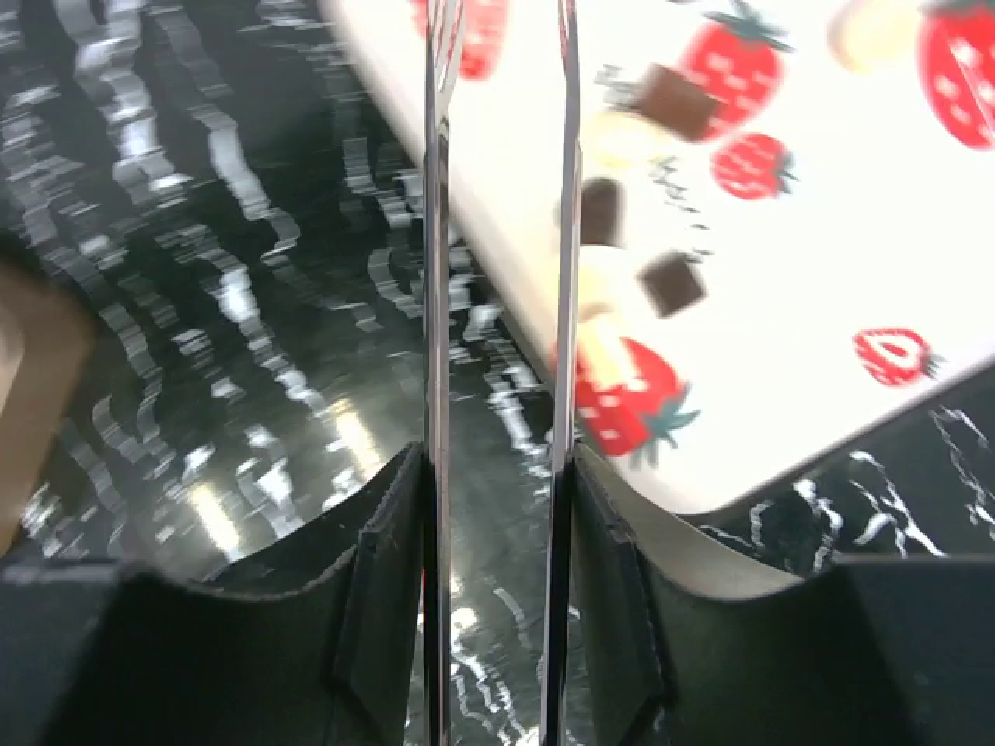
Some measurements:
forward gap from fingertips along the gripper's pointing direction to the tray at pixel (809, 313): 0.145 m
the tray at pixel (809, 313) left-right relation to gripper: right
